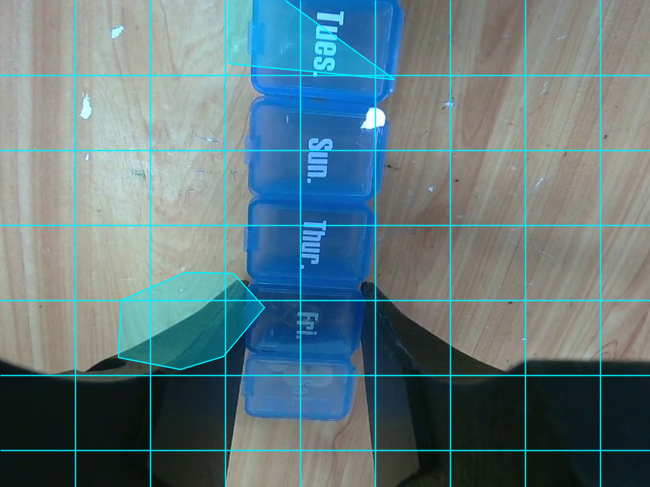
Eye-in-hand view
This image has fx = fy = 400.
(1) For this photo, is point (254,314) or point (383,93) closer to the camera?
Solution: Point (383,93).
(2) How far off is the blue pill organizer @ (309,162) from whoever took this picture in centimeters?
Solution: 11.4 centimetres.
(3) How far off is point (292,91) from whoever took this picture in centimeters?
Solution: 10.7 centimetres.
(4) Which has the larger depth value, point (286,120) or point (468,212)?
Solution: Point (468,212).
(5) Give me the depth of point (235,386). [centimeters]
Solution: 12.2 centimetres.
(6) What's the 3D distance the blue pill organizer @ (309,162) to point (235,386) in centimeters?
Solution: 7.2 centimetres.
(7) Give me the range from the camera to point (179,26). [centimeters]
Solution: 12.0 centimetres.
